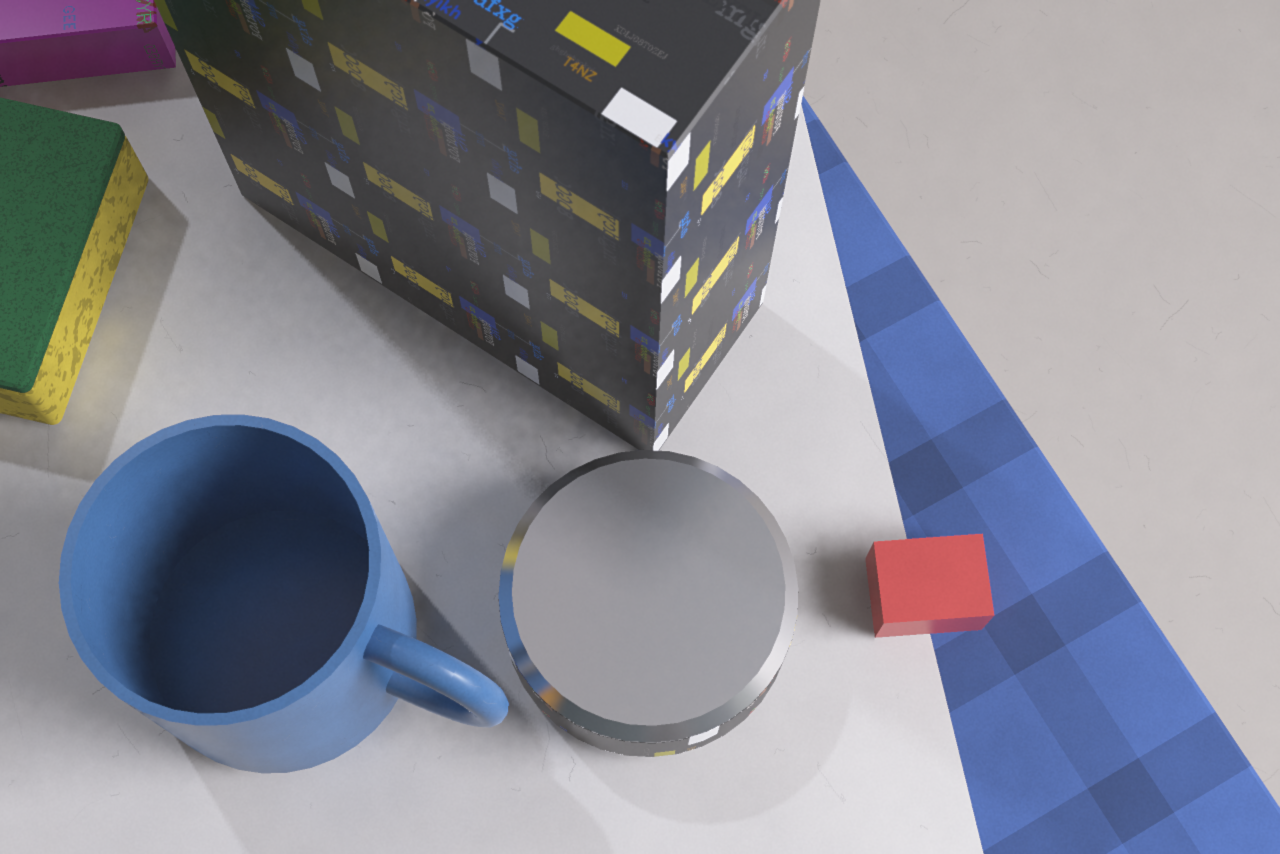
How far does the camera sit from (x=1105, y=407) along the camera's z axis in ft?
4.707

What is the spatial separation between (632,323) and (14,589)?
0.215m

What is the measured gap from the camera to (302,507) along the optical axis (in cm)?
53.7

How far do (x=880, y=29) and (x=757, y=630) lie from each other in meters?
1.133

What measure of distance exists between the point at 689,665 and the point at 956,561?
8.7cm

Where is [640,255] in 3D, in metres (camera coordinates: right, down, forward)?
(0.000, -0.040, 0.417)

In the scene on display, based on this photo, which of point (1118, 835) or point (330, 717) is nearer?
point (330, 717)

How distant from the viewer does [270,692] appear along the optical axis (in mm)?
524

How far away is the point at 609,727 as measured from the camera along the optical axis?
0.492m

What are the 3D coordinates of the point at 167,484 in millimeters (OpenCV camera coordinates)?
(-130, 16, 490)

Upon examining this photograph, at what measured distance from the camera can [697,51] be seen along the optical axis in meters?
0.371

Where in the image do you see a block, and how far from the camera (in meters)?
(929, 585), 0.520 meters

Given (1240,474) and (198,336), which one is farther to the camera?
(1240,474)

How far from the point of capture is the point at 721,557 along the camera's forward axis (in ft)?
1.661

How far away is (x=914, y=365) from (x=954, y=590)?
0.080 m

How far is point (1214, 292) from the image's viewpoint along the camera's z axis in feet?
4.816

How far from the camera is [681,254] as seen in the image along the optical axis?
0.424m
